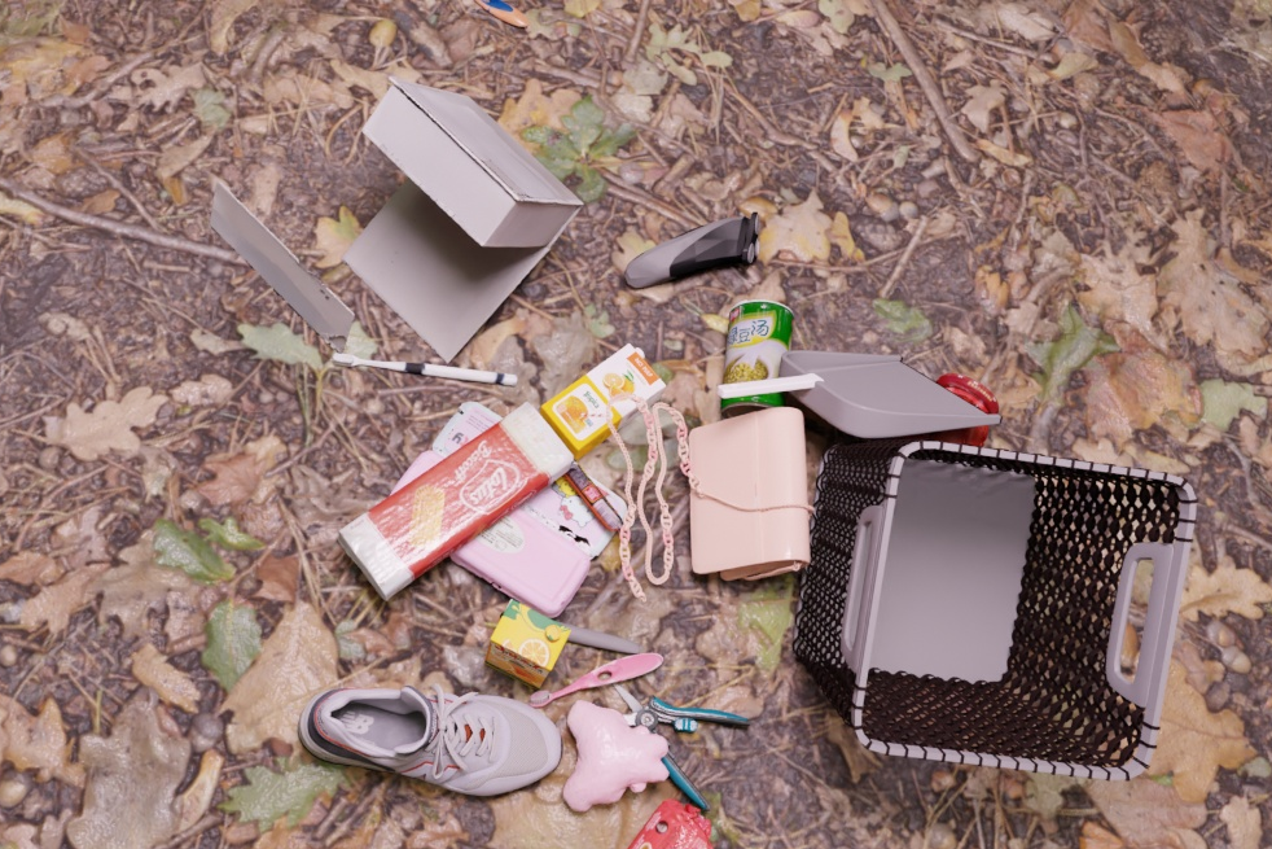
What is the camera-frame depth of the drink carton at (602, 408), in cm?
120.0
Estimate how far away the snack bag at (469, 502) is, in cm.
110.8
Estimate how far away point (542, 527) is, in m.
1.133
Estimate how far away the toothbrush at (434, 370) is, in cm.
120.0
